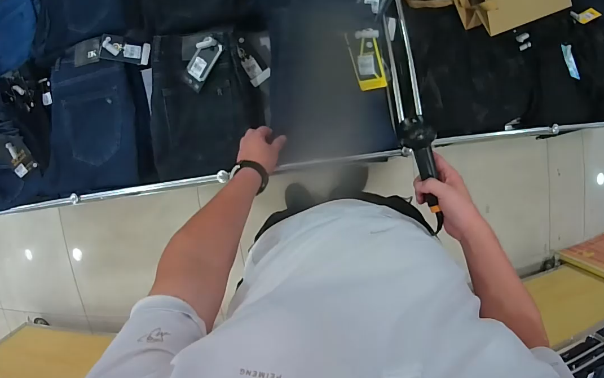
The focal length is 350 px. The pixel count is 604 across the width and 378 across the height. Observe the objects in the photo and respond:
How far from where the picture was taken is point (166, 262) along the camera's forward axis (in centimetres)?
38.7

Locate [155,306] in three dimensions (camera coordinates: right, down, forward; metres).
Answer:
(-0.141, 0.114, 0.299)

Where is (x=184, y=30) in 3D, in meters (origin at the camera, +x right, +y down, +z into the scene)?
(-0.263, -0.344, 0.678)

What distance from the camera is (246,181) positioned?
562 mm

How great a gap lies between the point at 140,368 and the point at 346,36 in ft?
2.052

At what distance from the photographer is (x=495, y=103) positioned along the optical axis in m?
0.709

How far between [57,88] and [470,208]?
0.907 m

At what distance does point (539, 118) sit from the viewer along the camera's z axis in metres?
0.732

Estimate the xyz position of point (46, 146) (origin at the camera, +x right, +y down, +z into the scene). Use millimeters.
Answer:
(-646, -96, 698)

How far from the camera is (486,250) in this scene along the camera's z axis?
45.0cm

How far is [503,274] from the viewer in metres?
0.426

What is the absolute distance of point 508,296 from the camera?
15.95 inches

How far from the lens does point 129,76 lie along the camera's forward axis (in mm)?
679

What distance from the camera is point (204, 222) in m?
0.447
